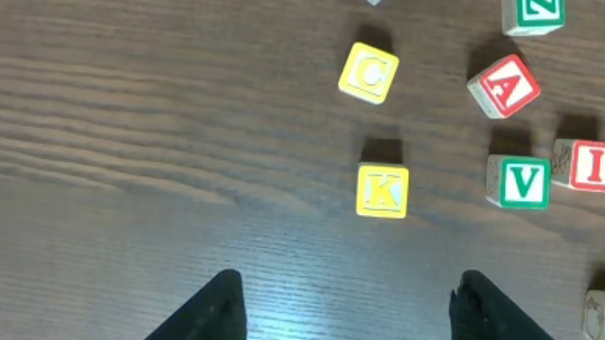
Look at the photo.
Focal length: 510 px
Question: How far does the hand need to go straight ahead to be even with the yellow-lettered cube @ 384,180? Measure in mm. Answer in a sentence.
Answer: Ignoring sideways offset, the yellow-lettered cube @ 384,180 is ahead of the fingertips along the tool axis by 189 millimetres.

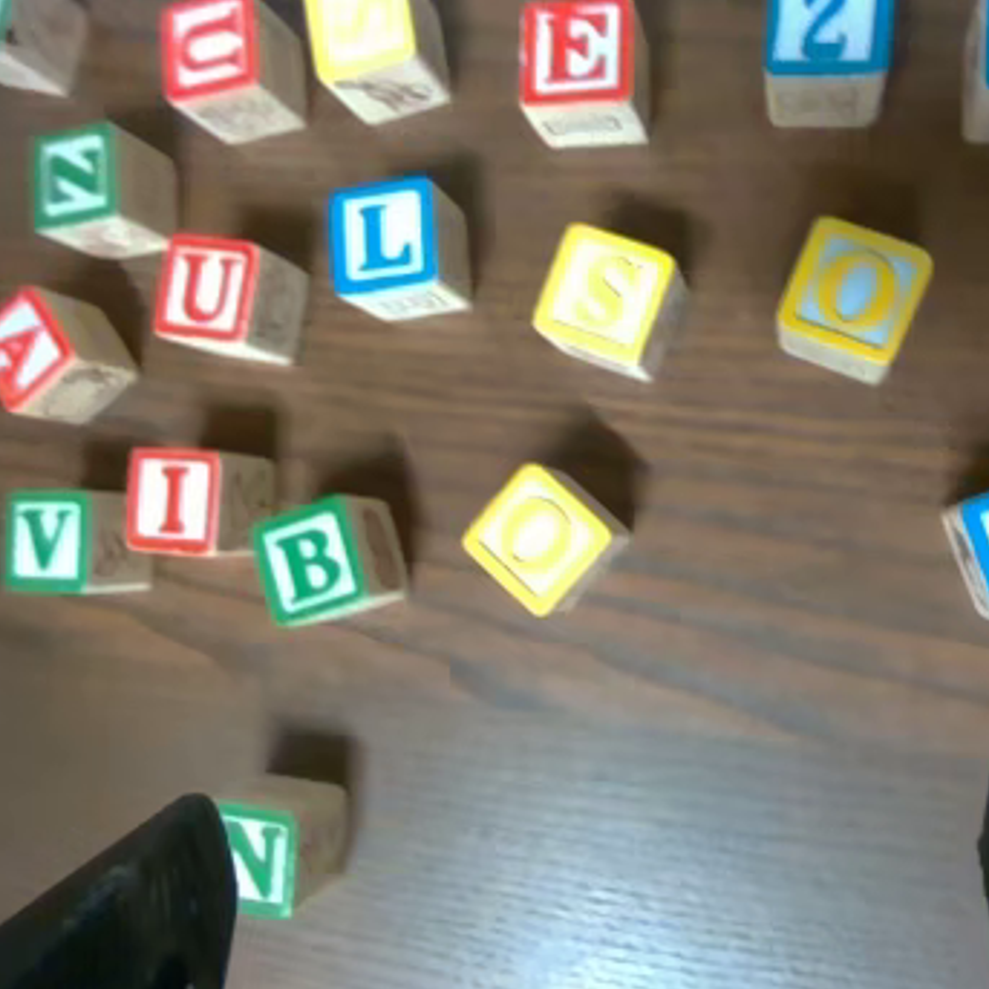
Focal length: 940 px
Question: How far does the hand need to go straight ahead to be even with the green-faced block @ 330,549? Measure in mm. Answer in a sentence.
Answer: Ignoring sideways offset, the green-faced block @ 330,549 is ahead of the fingertips along the tool axis by 157 millimetres.

